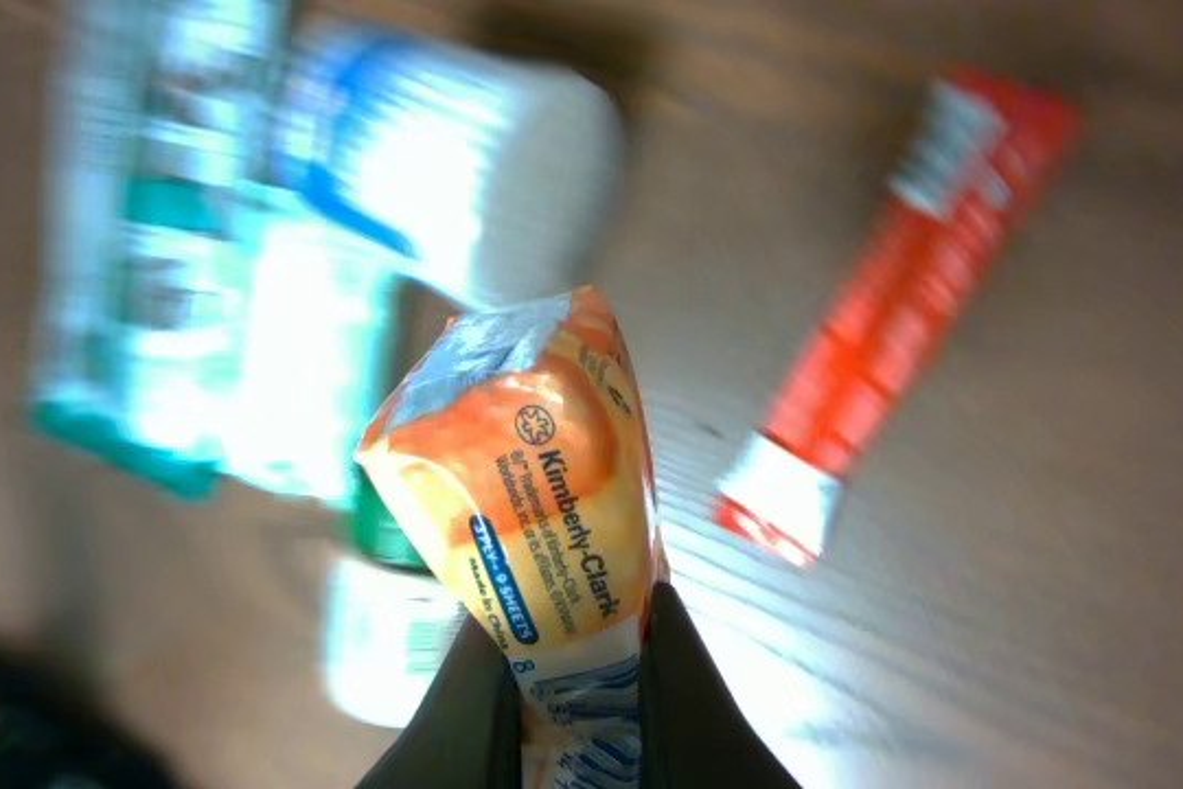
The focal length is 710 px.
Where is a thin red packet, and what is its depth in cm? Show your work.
Position in the image: (997, 128)
Endpoints: (749, 538), (1017, 86)
Apparent size = √((1017 − 749)² + (538 − 86)²) = 525 px
Real size ≈ 15.7 cm
Depth = focal length × real size / apparent size = 710 × 15.7 / 525 = 21.2 cm
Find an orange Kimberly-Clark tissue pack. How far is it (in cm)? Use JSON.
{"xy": [507, 446], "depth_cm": 6.9}
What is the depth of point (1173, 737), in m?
0.20
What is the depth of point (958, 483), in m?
0.22
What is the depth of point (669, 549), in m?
0.26
